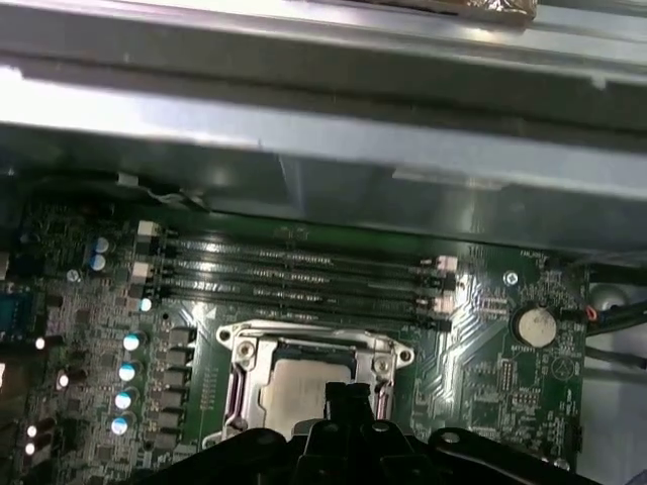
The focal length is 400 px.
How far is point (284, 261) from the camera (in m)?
0.21
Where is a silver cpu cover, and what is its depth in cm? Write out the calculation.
Pixel: (284, 363)
Opposite edges: (229, 379), (393, 379)
Size in pixels = 393 - 229 = 164 px
Actual size ≈ 8.3 cm
Depth = focal length * actual size / size in pixels = 400 * 8.3 / 164 = 20.2 cm
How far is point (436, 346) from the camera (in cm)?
20.9
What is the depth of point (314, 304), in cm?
20.8
